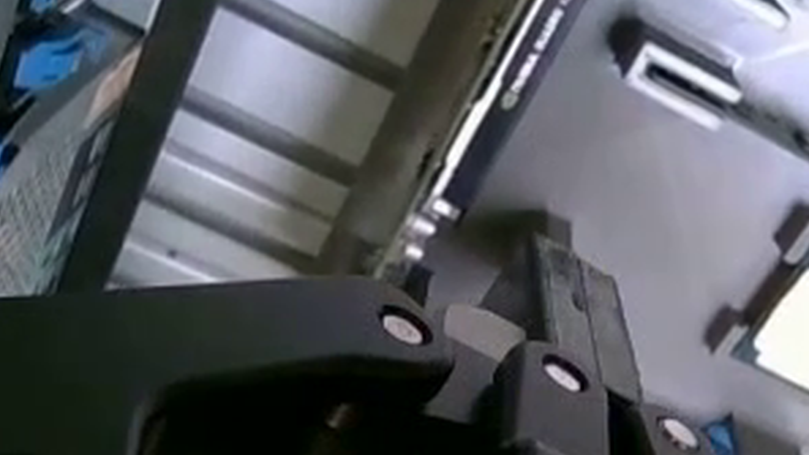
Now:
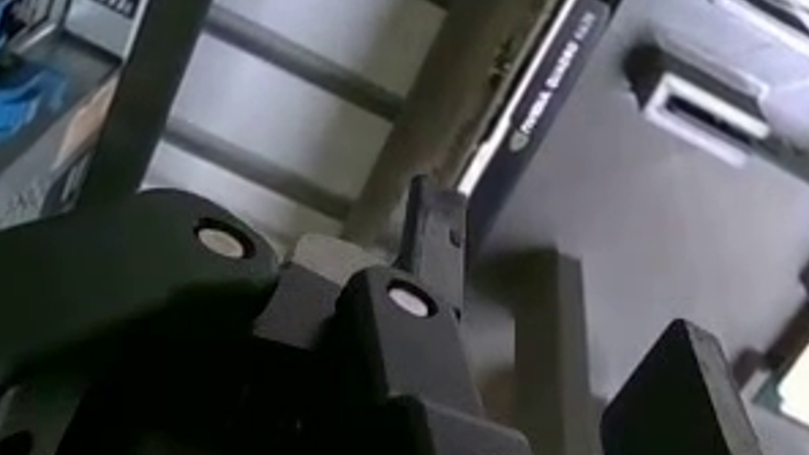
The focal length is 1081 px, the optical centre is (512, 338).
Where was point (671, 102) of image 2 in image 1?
[650, 69]
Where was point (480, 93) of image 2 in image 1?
[474, 61]
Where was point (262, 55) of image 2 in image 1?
[273, 29]
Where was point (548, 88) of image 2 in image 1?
[536, 51]
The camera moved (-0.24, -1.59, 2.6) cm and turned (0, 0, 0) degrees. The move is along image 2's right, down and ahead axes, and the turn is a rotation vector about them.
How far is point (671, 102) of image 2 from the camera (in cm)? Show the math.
In image 1: (650, 69)
Lens distortion: small
Corrected for the turn = (650, 69) rotated by (0, 0, 0) degrees = (650, 69)
Shift in y = 69 − 102 = -33 px
Pixels from centre = 69 − 338 = -269 px
Depth = (focal length × move down − pixels from centre × move ahead) / shift = (1081 × (-1.59) − (-269) × 2.6) / (-33) = (-1718.79 − (-699.4)) / (-33) = -1019.39 / (-33) = 30.9 cm
